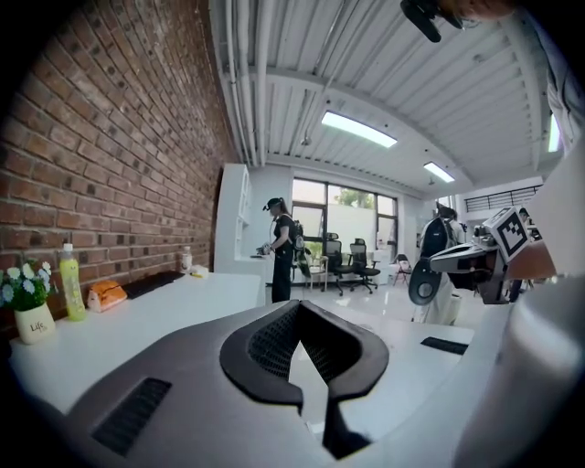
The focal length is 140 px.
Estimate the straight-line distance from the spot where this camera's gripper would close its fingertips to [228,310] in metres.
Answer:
0.527

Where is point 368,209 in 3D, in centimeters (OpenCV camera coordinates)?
(215.7, -69.7, 384.3)

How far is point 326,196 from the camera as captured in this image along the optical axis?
352.4cm

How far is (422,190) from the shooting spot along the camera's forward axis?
3.830 m

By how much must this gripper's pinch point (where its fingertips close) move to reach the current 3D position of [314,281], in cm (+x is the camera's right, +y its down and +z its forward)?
(40.0, 105.3, 288.8)

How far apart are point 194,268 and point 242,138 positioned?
2021mm

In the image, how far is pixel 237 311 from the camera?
1.587 ft

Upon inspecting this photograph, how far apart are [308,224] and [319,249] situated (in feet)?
2.304

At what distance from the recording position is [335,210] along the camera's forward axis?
357.5cm

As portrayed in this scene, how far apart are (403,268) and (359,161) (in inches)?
120.83

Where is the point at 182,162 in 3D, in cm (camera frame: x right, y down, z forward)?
(-82.4, -51.1, 76.3)

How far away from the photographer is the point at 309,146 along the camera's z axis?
260.4cm

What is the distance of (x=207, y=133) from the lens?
1.000 meters

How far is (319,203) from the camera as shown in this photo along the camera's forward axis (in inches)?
137.33

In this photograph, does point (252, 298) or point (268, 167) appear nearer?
point (252, 298)

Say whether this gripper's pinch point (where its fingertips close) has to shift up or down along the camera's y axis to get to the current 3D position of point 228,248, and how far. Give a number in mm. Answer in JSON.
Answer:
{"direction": "down", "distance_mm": 120}

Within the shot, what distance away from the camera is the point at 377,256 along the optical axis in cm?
308.7

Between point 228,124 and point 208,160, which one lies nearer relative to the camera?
point 208,160

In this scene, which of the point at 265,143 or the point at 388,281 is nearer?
the point at 265,143

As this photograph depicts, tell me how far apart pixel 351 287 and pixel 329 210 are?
6.398 ft

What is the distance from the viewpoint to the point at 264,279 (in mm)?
1610

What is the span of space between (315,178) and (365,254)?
2.284 m

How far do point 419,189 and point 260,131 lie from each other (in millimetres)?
5266

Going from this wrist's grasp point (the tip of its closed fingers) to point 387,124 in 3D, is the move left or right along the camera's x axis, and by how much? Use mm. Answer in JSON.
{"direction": "right", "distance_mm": 1460}

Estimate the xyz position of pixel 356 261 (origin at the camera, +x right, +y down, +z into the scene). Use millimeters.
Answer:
(1306, 639, 2881)

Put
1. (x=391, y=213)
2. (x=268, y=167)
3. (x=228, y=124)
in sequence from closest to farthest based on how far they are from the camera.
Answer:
(x=228, y=124) → (x=268, y=167) → (x=391, y=213)

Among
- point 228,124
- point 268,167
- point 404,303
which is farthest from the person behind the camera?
point 268,167
